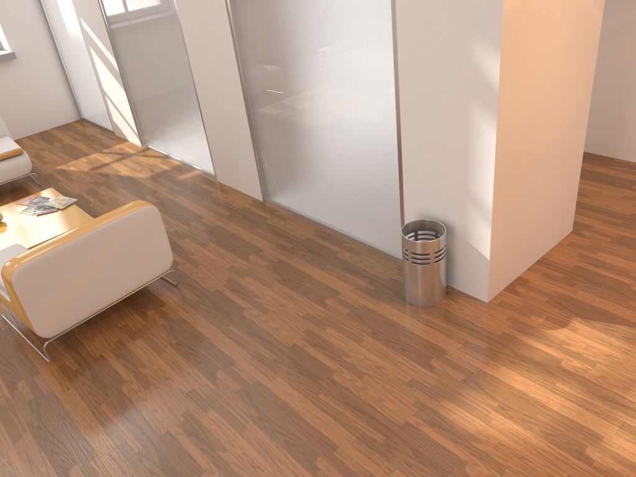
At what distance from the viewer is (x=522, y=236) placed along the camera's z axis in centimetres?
321

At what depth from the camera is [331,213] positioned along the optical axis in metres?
3.98

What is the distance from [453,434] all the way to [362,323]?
0.87 metres

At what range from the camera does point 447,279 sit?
3.34 metres

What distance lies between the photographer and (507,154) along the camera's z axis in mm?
2780

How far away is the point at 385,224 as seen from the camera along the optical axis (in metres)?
3.59

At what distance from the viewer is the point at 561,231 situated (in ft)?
11.7

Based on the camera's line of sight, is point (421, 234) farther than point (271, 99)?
No

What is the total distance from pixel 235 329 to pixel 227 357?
23 centimetres

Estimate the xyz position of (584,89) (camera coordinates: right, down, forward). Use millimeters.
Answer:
(1522, -849, 3143)

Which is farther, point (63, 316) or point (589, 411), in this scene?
point (63, 316)

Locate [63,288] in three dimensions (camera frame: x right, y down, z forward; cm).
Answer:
(-141, 28, 305)

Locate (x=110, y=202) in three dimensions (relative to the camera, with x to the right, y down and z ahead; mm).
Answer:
(-1870, -321, 4958)

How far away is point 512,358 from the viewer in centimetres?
278

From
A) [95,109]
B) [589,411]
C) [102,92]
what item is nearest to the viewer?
[589,411]

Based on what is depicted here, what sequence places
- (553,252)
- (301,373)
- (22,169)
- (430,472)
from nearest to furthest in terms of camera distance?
1. (430,472)
2. (301,373)
3. (553,252)
4. (22,169)

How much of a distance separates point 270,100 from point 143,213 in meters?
1.28

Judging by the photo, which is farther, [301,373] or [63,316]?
[63,316]

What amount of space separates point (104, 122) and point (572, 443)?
6207 millimetres

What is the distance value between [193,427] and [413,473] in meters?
1.06

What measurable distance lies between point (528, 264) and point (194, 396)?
212 cm

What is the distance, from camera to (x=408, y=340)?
2986 mm

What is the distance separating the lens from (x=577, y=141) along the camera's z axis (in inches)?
130
